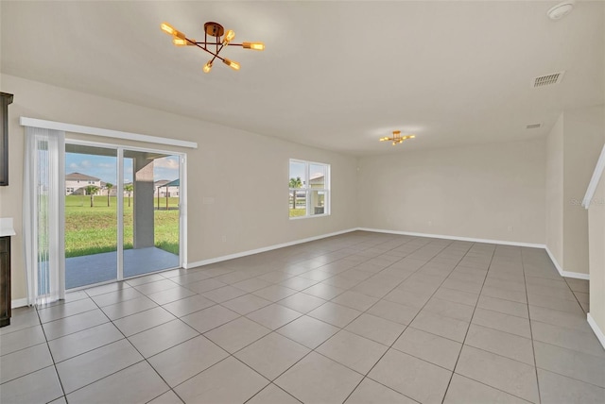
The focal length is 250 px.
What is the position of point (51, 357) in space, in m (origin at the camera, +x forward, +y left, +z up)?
(2.07, 2.06, -1.28)

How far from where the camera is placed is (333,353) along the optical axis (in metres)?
2.11

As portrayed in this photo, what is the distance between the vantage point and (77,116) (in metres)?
3.41

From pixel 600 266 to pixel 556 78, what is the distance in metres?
2.20

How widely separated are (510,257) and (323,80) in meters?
5.35

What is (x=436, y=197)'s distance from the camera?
755 centimetres

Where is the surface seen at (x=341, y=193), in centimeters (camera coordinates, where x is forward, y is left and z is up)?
(850, -132, 27)

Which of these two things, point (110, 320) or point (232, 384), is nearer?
point (232, 384)

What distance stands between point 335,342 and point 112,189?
3842 millimetres

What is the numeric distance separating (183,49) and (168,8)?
54 centimetres

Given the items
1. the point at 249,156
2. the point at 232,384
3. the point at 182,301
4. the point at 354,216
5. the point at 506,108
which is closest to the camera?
the point at 232,384

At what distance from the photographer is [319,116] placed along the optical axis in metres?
4.49

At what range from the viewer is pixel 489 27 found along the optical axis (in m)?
2.10

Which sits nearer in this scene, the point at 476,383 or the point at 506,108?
the point at 476,383

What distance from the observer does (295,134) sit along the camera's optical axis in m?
5.81

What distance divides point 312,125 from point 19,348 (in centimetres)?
479

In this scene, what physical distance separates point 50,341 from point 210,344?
1478 mm

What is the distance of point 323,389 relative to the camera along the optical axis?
172 cm

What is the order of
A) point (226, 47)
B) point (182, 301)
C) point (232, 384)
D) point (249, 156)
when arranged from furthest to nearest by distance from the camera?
point (249, 156), point (182, 301), point (226, 47), point (232, 384)

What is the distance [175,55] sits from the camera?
2.54 m

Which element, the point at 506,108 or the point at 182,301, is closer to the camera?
the point at 182,301

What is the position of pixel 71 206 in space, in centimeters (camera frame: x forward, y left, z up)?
(350, 321, -6)

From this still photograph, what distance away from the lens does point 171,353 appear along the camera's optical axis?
6.94 feet
